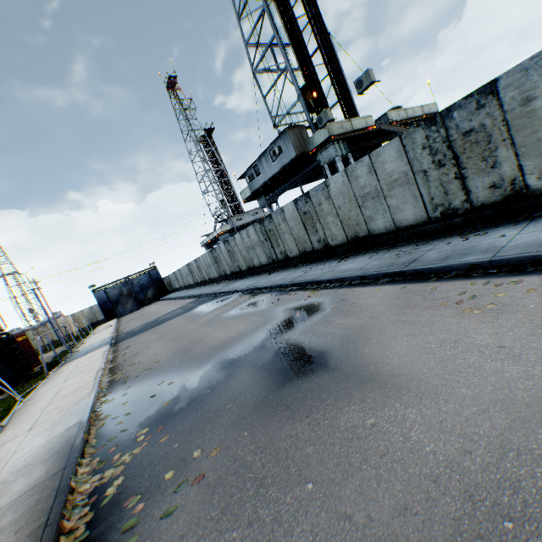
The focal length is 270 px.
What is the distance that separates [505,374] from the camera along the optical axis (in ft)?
9.22

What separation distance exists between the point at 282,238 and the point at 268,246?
6.38ft

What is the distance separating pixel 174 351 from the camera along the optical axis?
9289 millimetres

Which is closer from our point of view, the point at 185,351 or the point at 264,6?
the point at 185,351

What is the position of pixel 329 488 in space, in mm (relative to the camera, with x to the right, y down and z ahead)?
(525, 1938, 2418)

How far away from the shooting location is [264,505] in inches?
99.2

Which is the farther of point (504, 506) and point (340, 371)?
point (340, 371)

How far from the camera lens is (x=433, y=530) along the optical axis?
1838mm

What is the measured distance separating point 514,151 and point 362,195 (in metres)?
4.55

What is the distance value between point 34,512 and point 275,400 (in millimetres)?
3403

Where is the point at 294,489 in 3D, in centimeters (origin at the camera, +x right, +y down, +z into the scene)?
(22, 205, 255)

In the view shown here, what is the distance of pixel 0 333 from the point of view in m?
22.6

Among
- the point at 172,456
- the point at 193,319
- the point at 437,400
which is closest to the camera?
the point at 437,400

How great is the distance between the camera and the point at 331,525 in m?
2.12

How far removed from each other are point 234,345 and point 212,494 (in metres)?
4.53

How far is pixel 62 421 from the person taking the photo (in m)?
6.53

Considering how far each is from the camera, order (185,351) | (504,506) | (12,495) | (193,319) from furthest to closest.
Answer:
(193,319)
(185,351)
(12,495)
(504,506)

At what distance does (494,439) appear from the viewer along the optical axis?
2.24m

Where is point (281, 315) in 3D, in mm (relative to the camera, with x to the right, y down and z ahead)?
(321, 1347, 8211)

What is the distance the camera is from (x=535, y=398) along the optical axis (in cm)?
243

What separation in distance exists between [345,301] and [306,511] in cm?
512

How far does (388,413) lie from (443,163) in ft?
25.6

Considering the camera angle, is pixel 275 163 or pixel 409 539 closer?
pixel 409 539
